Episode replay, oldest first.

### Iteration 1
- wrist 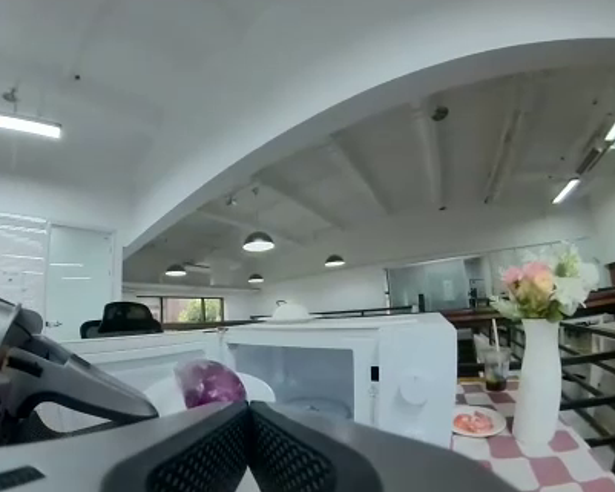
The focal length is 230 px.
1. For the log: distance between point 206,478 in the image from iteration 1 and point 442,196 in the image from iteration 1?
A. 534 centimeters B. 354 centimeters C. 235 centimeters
A

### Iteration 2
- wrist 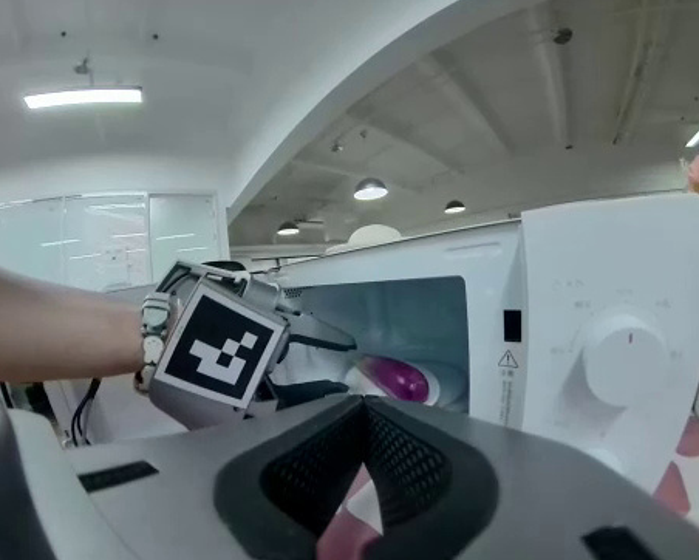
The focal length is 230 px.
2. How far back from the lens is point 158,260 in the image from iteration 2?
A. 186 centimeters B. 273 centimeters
B
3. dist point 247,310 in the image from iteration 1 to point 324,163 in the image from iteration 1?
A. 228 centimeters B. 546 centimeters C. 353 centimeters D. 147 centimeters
C
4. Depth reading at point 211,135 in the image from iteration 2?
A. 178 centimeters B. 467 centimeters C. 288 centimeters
C
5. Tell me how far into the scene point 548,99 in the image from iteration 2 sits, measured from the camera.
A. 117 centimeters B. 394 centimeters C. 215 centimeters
C
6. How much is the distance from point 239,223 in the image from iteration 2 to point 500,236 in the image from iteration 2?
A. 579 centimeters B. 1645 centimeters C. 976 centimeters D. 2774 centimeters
A
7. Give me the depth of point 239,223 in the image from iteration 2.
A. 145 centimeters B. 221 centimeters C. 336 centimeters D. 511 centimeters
D
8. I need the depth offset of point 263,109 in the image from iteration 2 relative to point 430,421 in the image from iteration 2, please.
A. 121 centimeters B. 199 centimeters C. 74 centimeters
B
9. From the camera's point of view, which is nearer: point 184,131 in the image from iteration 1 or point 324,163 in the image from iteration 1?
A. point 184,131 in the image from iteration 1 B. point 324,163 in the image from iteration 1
A
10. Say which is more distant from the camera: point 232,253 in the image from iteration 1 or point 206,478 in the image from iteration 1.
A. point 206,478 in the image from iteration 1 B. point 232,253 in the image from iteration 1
B
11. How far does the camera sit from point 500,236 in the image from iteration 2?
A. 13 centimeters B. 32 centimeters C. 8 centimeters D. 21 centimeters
A
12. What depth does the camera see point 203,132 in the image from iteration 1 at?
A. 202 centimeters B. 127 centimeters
A
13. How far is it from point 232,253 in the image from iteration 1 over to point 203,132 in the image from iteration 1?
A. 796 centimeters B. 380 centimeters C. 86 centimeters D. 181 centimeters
B
